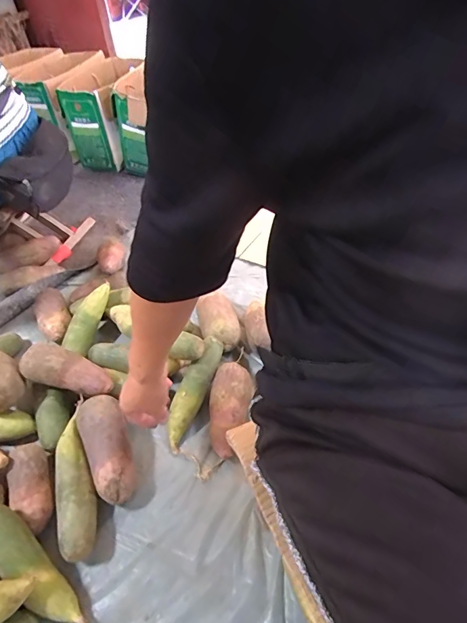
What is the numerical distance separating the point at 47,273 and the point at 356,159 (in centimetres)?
94.5

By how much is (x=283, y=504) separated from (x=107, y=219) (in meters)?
1.079

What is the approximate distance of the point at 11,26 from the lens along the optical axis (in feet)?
6.952

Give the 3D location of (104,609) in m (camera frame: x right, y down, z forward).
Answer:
(-0.169, 0.389, 0.522)

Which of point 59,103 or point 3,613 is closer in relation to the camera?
point 3,613

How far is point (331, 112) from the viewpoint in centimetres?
16.9

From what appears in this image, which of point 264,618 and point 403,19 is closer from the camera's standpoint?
point 403,19

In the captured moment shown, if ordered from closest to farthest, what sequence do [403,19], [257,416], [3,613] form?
1. [403,19]
2. [257,416]
3. [3,613]

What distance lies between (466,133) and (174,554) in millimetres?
602

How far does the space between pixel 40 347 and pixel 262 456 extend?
0.502 metres

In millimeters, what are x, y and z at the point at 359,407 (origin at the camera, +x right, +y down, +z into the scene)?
(82, 62, 260)

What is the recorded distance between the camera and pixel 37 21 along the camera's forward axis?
225.3 cm

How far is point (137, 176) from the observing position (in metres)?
1.322

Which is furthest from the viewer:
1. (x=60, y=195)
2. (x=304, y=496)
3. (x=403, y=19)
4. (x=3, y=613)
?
(x=60, y=195)

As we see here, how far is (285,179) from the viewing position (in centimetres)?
19.2

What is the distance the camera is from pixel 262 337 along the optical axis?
0.739 metres

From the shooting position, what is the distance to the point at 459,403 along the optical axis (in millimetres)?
229

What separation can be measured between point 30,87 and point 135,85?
0.334 metres

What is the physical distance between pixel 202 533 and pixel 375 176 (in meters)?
0.564

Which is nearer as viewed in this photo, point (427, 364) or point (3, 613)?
point (427, 364)

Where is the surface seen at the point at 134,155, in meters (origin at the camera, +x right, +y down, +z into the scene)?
(-0.322, -0.507, 1.299)

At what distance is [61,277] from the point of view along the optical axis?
0.977 m

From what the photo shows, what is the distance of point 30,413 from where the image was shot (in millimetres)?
724
